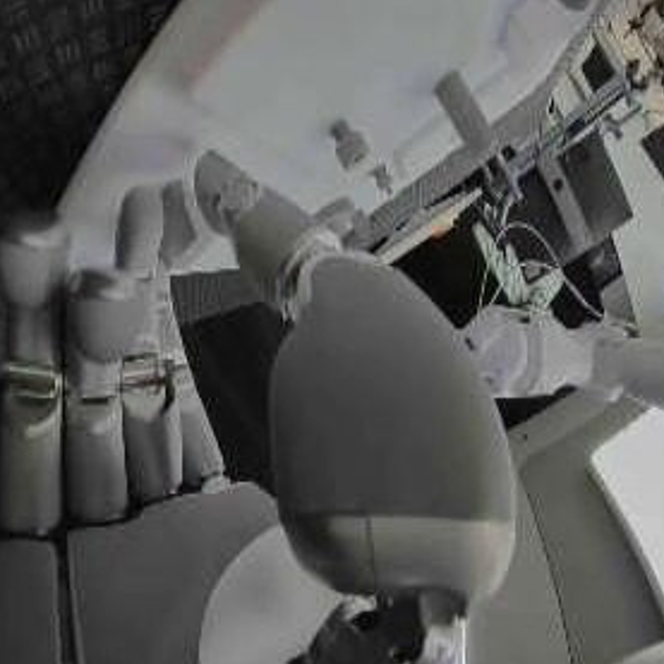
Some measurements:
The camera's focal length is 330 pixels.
How far away from the viewer does the board at (360, 15) sit? Answer in a sentence. It's 78 mm away.
Which one is closer to the lens, point (159, 178) or point (221, 65), in this image? Answer in a sentence. Point (221, 65) sits closer.
Give me the difference in range between point (94, 202) and point (29, 99), the first being farther. Answer in a sentence. Point (94, 202) is farther by 42 mm.
How far does the camera sit from point (375, 97)? Answer in a sentence. It's 126 mm away.
Depth-wise, how much farther is point (377, 85) than point (53, 149)? Tell me briefly. About 52 mm.
Compute the norm of the vector from point (159, 178) to the board at (360, 15). Tell me briefly. About 86 mm, straight-line.
